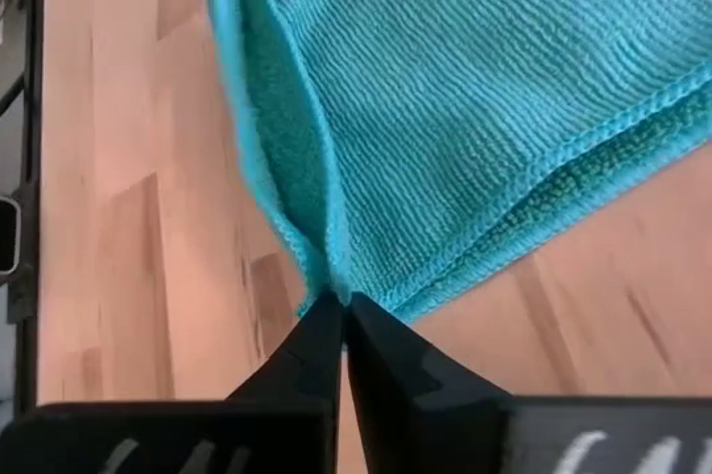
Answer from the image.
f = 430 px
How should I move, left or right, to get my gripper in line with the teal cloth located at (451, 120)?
Right
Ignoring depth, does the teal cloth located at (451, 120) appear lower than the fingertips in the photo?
No
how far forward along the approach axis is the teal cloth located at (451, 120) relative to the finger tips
1.3 inches
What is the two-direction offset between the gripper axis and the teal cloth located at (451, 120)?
Right by 1.3 inches, up by 1.7 inches
